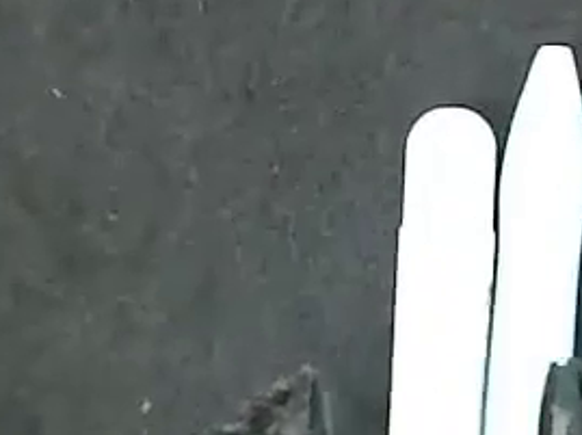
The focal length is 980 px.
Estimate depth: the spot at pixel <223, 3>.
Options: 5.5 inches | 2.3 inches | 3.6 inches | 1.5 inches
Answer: 5.5 inches
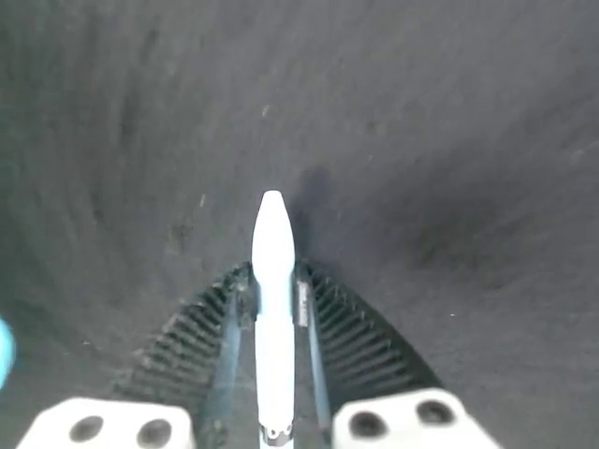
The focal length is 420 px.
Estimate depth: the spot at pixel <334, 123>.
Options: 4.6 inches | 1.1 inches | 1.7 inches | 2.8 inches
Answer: 4.6 inches
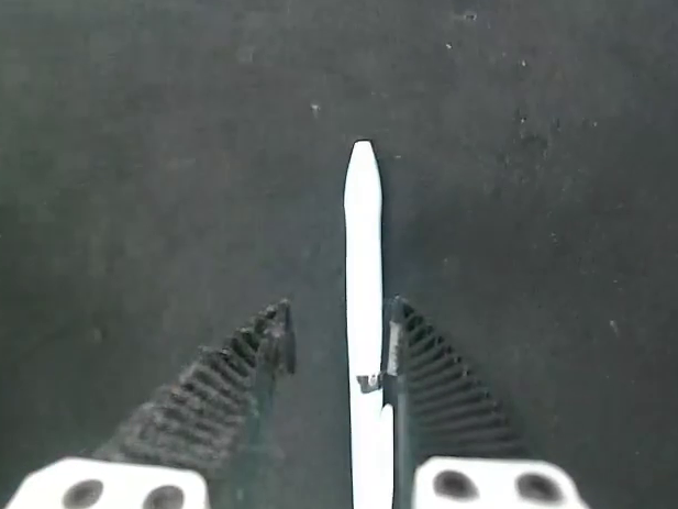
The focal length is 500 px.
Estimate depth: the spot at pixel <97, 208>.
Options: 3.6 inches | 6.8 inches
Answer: 6.8 inches
